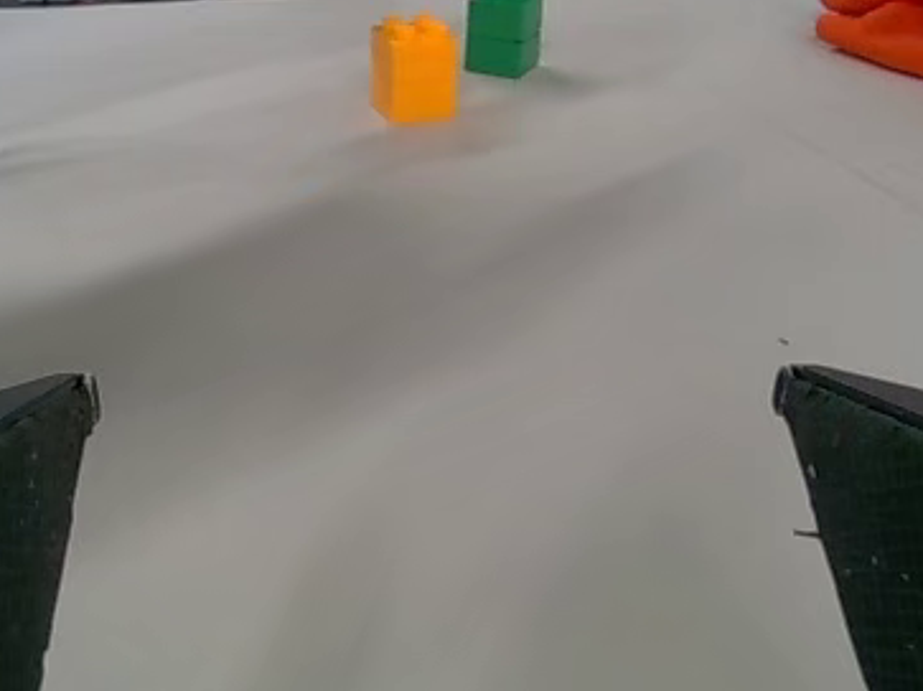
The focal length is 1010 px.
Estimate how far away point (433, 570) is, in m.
0.221
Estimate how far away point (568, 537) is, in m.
0.230
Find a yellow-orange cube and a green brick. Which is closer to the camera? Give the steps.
Yellow-orange cube: at (413, 52), depth ≈ 45.2 cm
Green brick: at (507, 13), depth ≈ 52.0 cm
Comparison: 45.2 < 52.0
Answer: yellow-orange cube
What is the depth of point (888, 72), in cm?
56.1
